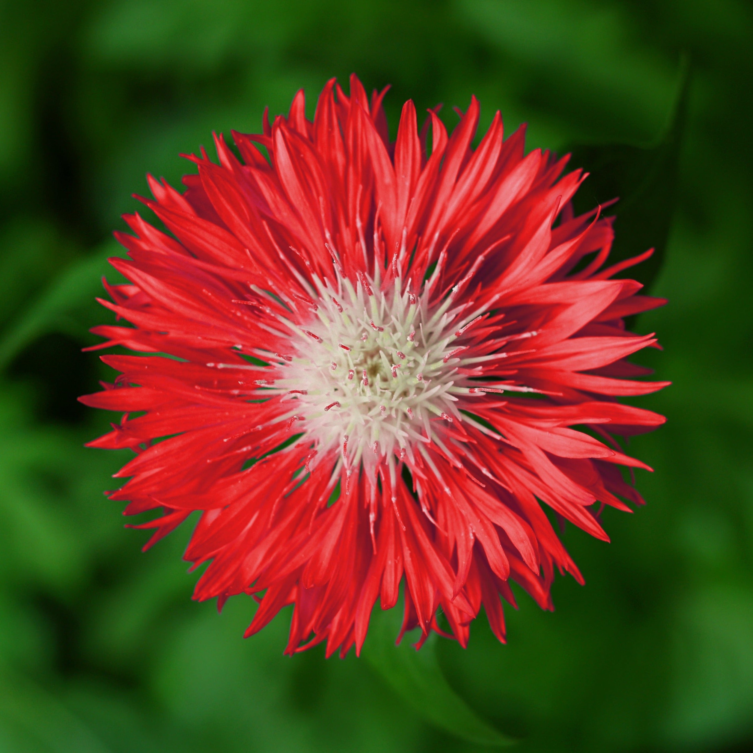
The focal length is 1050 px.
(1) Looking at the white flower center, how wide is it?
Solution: 0.7 inches
